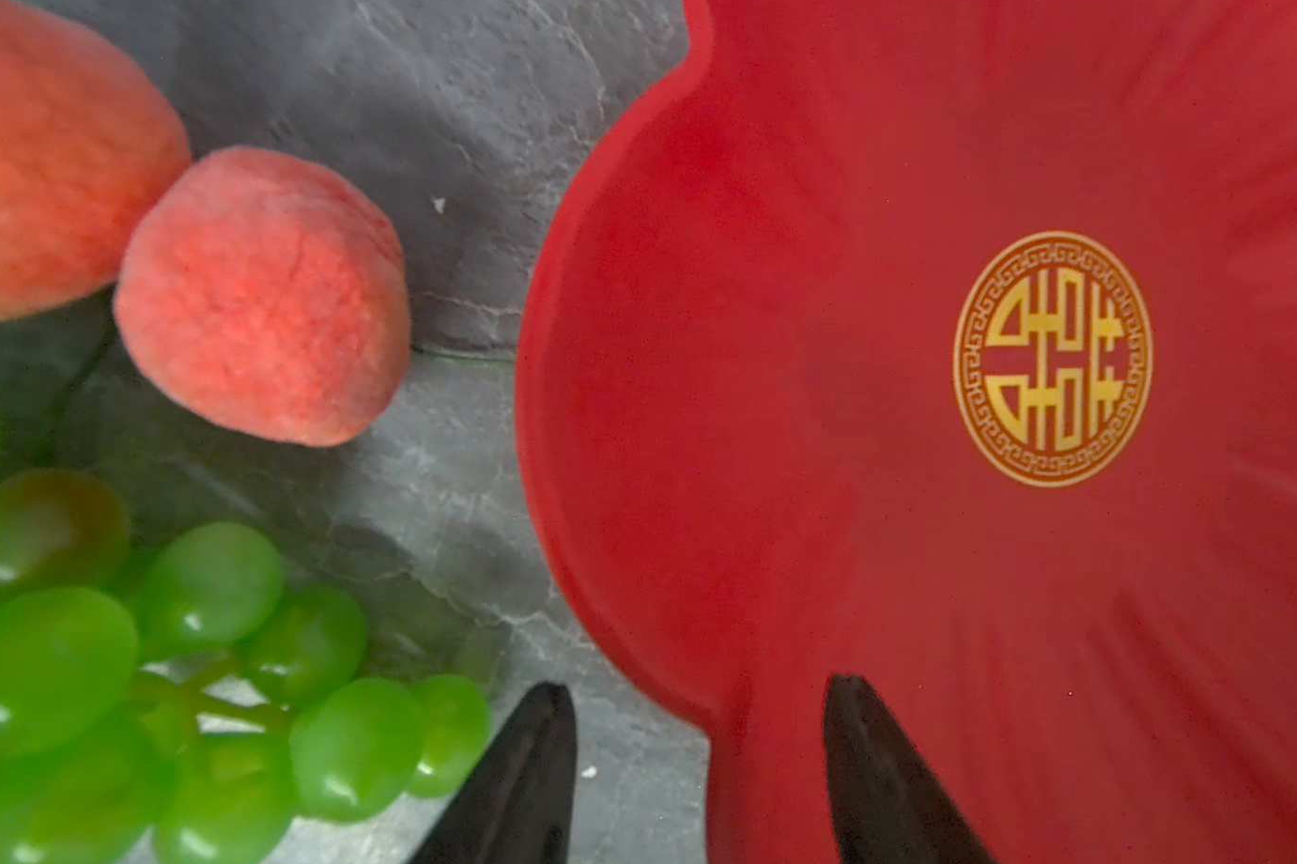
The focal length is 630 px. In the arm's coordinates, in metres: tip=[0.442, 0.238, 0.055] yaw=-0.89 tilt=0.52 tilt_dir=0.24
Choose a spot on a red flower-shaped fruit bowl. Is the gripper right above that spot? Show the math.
Red flower-shaped fruit bowl: at (1069, 340)
Spot straight below the gripper: (688, 712)
Offset right in the image ≈ 0.109 m
Offset up in the image ≈ 0.053 m
Image right, in the arm's axes = (cos(yaw), sin(yaw)) = (cos(-0.89), sin(-0.89)) = (0.629, -0.777)
Image up, in the arm's axes = (-sin(yaw), cos(yaw)) = (0.777, 0.629)
Move = offset right × image right + offset up × image up = 0.109 × (0.629, -0.777) + 0.053 × (0.777, 0.629) = (0.110, -0.051) m
Goal = tip + move = (0.442, 0.238) + (0.110, -0.051) = (0.552, 0.187) m
Length of the move = √(0.110² + (-0.051)²) = 0.121 m
Lined up (within 0.02 m)? 0.121 ≥ 0.02, so no
